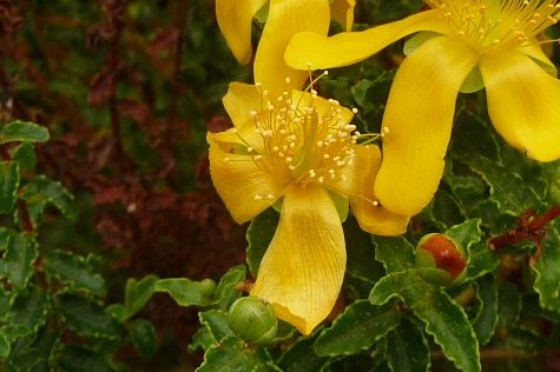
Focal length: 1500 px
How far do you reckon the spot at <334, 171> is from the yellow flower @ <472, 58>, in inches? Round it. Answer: 1
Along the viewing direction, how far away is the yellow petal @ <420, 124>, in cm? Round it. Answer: 17
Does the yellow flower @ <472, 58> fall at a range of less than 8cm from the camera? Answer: No.
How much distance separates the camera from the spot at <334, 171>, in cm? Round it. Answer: 17
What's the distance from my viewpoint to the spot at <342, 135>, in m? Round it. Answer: 0.17
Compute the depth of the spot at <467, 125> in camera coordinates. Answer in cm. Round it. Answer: 18
